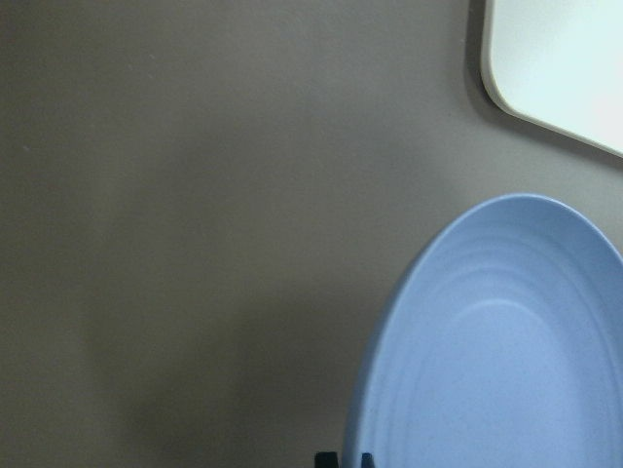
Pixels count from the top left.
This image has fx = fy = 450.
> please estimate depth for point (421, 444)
7.3 in
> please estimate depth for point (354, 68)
10.2 in
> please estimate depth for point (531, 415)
8.6 in
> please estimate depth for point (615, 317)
9.3 in
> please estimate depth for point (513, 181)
12.8 in
